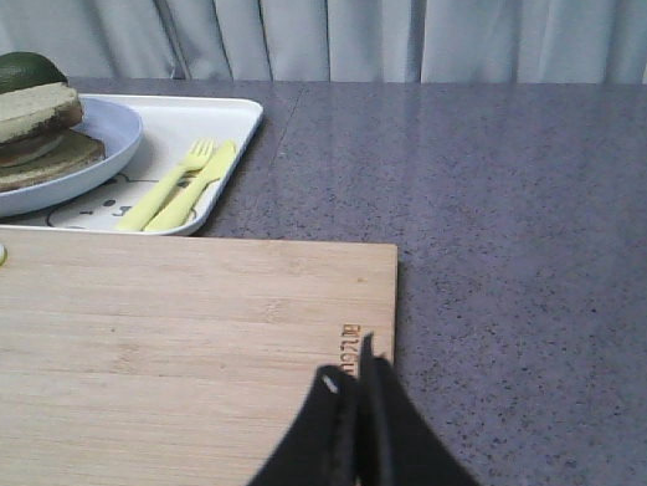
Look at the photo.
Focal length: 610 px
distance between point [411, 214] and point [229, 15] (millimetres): 383
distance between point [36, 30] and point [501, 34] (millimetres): 549
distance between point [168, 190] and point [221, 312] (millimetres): 173
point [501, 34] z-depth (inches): 26.7
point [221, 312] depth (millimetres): 359
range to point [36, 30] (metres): 0.756
